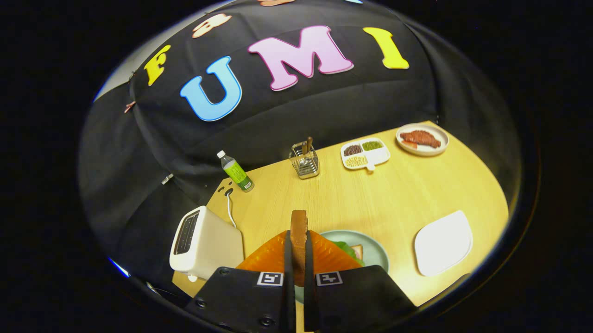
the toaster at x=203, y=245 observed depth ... 21 centimeters
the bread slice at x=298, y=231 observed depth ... 13 centimeters
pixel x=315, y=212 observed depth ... 38 centimeters
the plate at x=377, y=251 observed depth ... 22 centimeters
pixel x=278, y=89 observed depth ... 51 centimeters
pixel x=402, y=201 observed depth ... 29 centimeters
